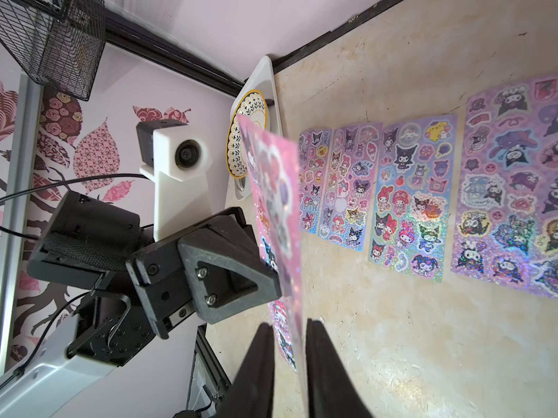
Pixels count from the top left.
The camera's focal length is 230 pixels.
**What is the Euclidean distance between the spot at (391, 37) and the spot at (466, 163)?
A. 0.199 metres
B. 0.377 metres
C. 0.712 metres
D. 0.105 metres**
A. 0.199 metres

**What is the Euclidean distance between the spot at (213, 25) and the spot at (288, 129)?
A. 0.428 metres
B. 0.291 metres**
B. 0.291 metres

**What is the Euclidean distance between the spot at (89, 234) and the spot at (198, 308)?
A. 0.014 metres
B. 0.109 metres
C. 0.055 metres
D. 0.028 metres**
B. 0.109 metres

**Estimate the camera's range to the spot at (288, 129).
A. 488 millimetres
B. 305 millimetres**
A. 488 millimetres

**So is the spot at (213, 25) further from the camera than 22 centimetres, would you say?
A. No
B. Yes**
B. Yes

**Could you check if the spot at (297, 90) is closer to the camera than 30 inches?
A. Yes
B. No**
A. Yes

